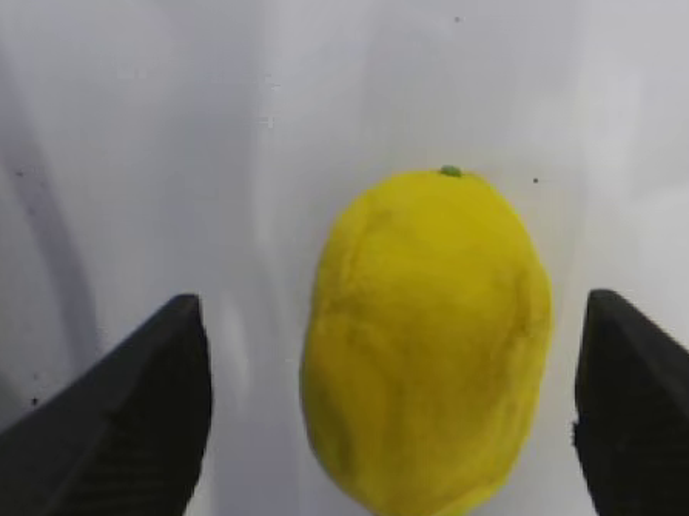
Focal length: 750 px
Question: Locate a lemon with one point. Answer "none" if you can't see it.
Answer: 424,341

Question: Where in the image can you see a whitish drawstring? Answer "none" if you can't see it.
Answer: none

